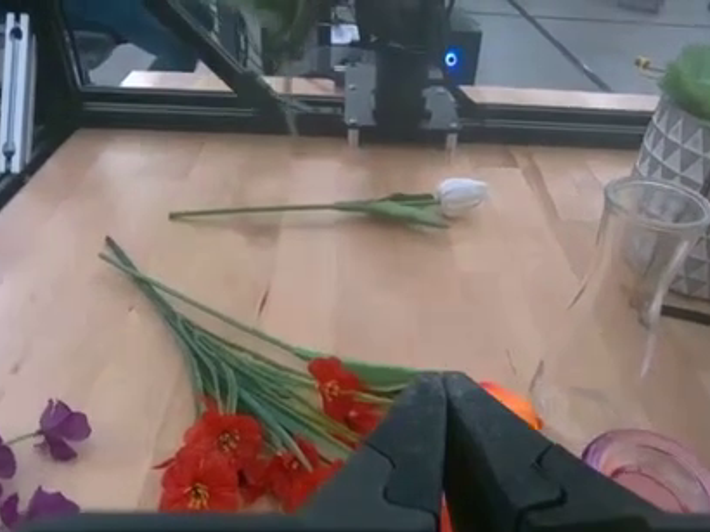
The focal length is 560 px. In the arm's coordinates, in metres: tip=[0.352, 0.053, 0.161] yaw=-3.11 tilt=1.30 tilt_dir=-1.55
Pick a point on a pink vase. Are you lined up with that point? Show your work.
Pink vase: pixel (648, 468)
Going straight down, the gripper lands: below the picture
Gap right in the picture ≈ 0.053 m
Gap up in the picture ≈ 0.009 m
Picture right, in the arm's axes = (cos(yaw), sin(yaw)) = (cos(-3.11), sin(-3.11)) = (-1.000, -0.032)
Picture up, in the arm's axes = (-sin(yaw), cos(yaw)) = (0.032, -1.000)
Move = gap right × picture right + gap up × picture up = 0.053 × (-1.000, -0.032) + 0.009 × (0.032, -1.000) = (-0.053, -0.011) m
Target = tip + move = (0.352, 0.053) + (-0.053, -0.011) = (0.299, 0.042) m
Length of the move = √((-0.053)² + (-0.011)²) = 0.054 m
Lined up (within 0.02 m)? 0.054 ≥ 0.02, so no
